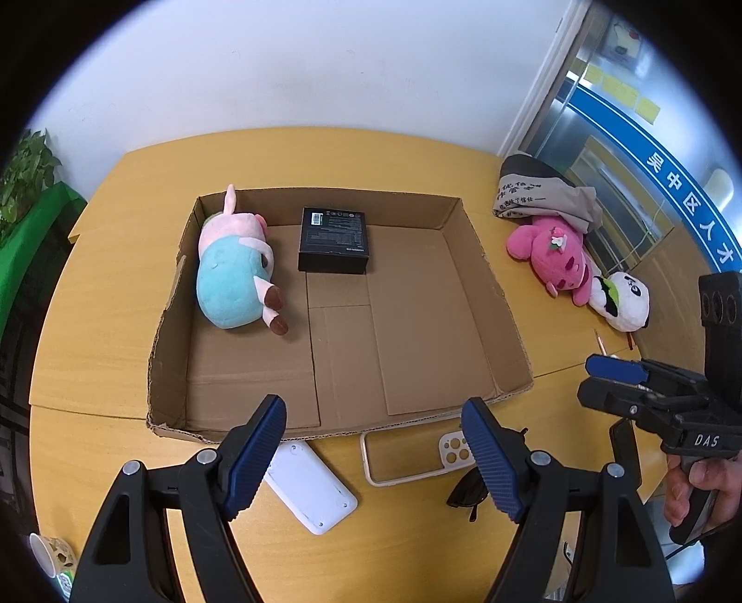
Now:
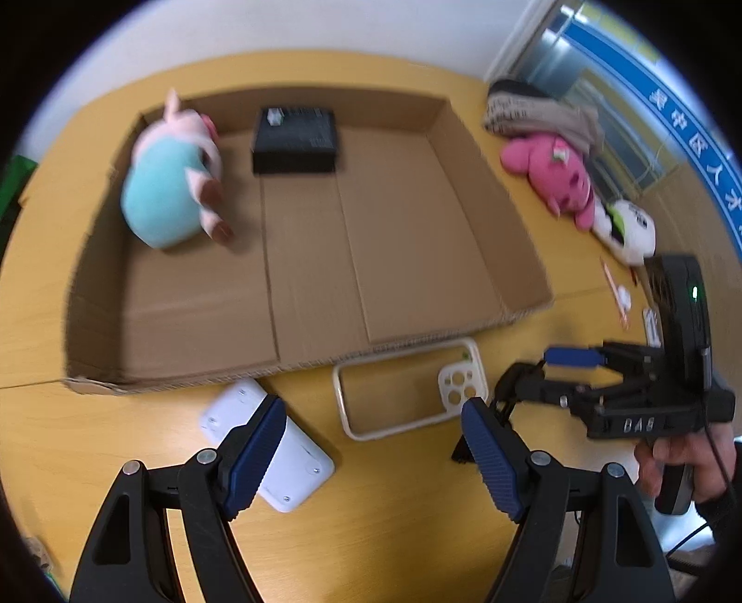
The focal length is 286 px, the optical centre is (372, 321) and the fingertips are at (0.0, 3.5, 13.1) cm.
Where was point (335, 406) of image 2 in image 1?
[361, 460]
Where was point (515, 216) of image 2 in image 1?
[507, 313]
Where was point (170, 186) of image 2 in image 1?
[240, 287]
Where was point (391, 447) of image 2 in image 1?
[401, 492]
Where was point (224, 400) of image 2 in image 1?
[280, 453]
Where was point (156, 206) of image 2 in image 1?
[227, 300]
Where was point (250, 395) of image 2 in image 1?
[299, 449]
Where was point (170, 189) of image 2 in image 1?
[239, 289]
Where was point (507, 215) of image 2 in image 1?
[502, 313]
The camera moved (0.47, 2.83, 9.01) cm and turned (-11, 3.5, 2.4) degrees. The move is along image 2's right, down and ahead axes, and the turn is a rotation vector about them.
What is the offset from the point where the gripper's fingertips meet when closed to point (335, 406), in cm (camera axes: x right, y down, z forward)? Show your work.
Match in image 1: (361, 460)
Lens distortion: small
Corrected for the turn = (361, 460) rotated by (11, -3.5, -2.4) degrees = (349, 398)
Shift in x = 349 - 335 = 14 px
Pixels from centre = 349 - 372 = -23 px
Depth = (focal length × move right - pixels from centre × move ahead) / shift = (286 × 0.47 - (-23) × 9.01) / 14 = (134.42 - (-207.23)) / 14 = 341.65 / 14 = 24.4 cm
Right of the camera ≈ -3.3 cm
Down from the camera ≈ 7.6 cm
Offset = (right, down, depth) - fingertips = (-3.3, 7.6, 24.4) - (0.0, 3.5, 13.1) = (-3.3, 4.1, 11.3) cm
Between the fingers? no
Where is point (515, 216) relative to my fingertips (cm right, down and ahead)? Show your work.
Match in image 1: (507, 313)
Lens distortion: too large to triangulate
Depth ≈ 26.6 cm
Right of the camera ≈ 15.5 cm
Down from the camera ≈ -11.3 cm
Offset = (right, down, depth) - fingertips = (15.5, -11.3, 26.6) - (0.0, 3.5, 13.1) = (15.5, -14.8, 13.5) cm
Between the fingers? no
